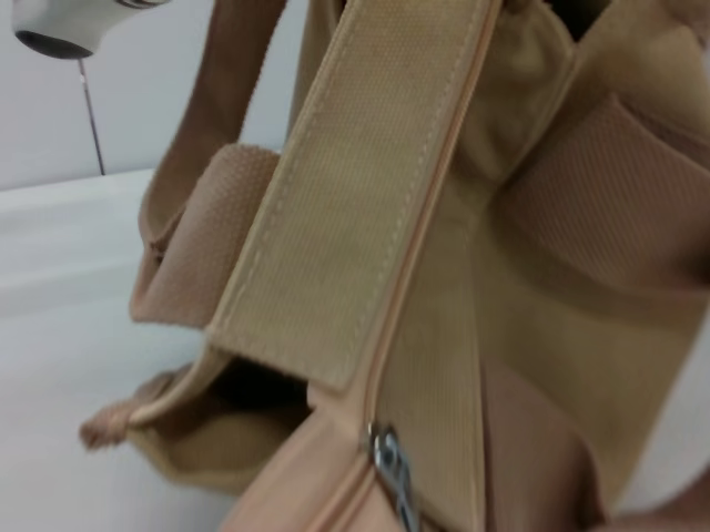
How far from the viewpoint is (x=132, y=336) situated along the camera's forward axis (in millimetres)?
521

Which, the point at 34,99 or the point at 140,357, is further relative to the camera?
the point at 34,99

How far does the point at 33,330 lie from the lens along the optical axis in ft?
1.730

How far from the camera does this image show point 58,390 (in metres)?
0.456

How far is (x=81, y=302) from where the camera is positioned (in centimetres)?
57.1

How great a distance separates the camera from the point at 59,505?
1.190 feet

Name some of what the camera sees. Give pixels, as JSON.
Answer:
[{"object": "zipper slider", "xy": [391, 467]}]

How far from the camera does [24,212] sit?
75.5 centimetres

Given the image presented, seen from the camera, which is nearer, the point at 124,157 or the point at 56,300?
the point at 56,300

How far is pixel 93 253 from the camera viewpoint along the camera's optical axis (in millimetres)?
659

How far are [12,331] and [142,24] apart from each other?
18.32 inches

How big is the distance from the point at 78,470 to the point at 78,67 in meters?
0.587

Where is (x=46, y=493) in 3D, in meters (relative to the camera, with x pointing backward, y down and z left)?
(-0.370, 0.124, 0.173)

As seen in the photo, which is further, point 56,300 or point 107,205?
point 107,205

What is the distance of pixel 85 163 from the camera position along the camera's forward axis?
0.860 metres

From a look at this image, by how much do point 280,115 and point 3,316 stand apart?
51.5cm

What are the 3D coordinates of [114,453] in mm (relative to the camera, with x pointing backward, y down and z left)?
(-399, 110, 146)

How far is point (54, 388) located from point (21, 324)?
10.7 cm
